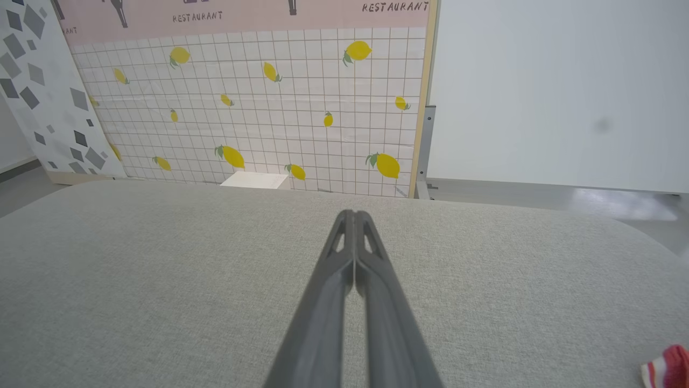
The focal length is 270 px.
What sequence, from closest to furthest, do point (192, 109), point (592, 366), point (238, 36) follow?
point (592, 366)
point (238, 36)
point (192, 109)

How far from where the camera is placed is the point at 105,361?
0.213m

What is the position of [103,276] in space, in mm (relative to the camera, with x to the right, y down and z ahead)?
(-277, 96, 293)

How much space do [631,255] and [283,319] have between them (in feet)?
1.376

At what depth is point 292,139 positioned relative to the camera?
3.139 feet

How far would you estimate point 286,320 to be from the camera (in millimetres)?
243

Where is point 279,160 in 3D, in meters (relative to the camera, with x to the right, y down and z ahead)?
(-0.251, -0.120, 1.010)

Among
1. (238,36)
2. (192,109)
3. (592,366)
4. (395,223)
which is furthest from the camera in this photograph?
(192,109)

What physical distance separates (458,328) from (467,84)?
881 mm

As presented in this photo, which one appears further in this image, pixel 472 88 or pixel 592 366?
pixel 472 88

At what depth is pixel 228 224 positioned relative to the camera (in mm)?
376

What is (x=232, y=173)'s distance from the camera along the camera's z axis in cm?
108.5

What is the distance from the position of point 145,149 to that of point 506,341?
4.456 feet

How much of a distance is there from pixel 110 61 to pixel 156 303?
43.77 inches

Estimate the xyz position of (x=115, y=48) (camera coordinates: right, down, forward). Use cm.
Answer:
(-80.9, -50.7, 89.9)

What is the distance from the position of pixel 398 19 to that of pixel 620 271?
730 mm

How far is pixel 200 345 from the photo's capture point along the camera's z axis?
22.5 cm

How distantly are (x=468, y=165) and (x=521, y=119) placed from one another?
233mm

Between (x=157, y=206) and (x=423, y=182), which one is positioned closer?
(x=157, y=206)

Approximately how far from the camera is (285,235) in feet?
1.158

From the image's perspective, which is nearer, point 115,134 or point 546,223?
point 546,223

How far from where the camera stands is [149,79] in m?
0.940

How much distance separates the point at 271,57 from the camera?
0.830 m
